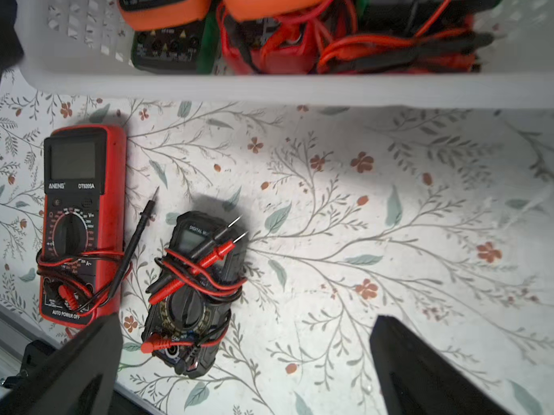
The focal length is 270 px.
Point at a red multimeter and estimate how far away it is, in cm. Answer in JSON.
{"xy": [84, 152], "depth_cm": 27.2}
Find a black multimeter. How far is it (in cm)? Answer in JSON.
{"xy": [189, 314], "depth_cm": 23.0}
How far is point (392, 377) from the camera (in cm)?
8.4
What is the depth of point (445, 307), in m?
0.207
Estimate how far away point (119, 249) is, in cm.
27.3
